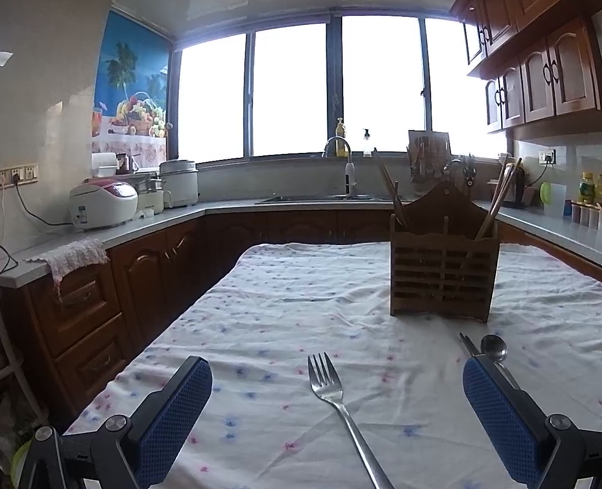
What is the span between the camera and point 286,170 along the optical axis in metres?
2.052

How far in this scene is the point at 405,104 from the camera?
1.920m

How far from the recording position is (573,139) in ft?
3.430

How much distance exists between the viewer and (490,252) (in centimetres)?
33.3

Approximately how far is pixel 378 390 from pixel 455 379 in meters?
0.079

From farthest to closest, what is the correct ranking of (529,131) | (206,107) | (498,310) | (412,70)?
(206,107)
(412,70)
(529,131)
(498,310)

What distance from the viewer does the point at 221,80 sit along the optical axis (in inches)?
83.67

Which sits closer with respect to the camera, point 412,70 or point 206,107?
point 412,70

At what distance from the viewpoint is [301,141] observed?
6.979 ft

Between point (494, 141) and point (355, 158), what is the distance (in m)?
1.060

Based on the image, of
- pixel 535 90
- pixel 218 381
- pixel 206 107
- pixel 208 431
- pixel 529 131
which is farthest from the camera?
pixel 206 107

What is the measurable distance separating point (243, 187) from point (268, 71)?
92.4 cm

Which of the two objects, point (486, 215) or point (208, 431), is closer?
point (208, 431)

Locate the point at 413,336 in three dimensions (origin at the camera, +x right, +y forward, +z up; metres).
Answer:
(0.134, 0.337, -0.110)

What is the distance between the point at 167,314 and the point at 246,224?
0.595 meters

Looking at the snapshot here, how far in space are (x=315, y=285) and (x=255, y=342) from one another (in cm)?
19.9

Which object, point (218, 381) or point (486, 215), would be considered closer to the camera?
point (218, 381)

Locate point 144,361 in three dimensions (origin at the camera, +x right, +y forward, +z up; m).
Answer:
(-0.190, 0.311, -0.132)

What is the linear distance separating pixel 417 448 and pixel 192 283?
4.678 ft

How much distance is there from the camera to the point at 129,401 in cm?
24.2

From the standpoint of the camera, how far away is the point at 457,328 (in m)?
0.341

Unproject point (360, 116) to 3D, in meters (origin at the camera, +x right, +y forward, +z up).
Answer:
(0.395, 1.999, 0.906)

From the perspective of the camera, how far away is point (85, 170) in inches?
51.25
